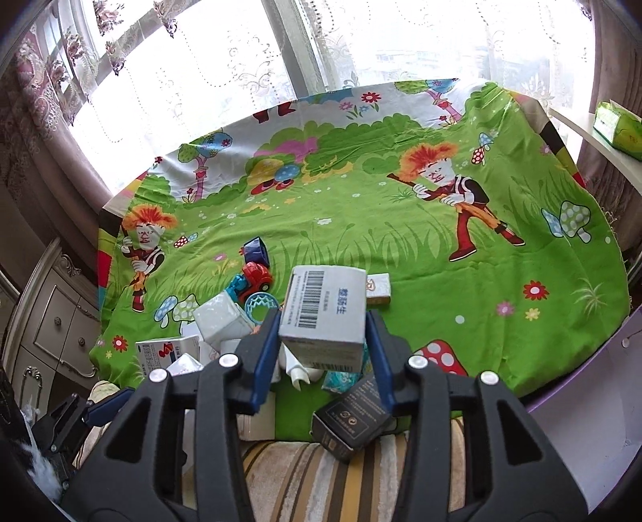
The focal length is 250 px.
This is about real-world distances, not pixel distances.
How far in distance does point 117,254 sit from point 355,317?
0.524m

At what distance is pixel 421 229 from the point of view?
31.6cm

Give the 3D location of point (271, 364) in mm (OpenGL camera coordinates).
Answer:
(-21, -44, -87)

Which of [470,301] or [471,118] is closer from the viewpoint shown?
[470,301]

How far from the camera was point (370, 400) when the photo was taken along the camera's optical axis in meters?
0.147

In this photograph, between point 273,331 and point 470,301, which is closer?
point 273,331

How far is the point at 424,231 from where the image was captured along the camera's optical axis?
1.024ft

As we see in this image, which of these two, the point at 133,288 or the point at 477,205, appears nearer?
the point at 477,205

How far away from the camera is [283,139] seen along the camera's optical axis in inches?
20.63

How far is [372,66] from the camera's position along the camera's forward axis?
47.1cm

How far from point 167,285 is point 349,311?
404 millimetres

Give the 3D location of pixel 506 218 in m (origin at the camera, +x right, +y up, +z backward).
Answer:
(0.260, 0.044, -0.283)

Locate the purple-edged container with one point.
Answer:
(581, 401)

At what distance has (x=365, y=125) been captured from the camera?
483mm

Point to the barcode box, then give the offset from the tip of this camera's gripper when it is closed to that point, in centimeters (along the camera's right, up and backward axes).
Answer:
(326, 315), offset (-0.1, 0.8, 2.3)

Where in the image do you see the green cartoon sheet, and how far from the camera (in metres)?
[400,225], 0.331 metres

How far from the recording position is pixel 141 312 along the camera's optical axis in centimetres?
33.7

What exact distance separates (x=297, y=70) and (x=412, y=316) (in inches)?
23.35

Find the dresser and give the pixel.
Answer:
(52, 321)

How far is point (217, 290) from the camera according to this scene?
0.340 m

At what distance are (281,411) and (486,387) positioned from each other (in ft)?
0.681
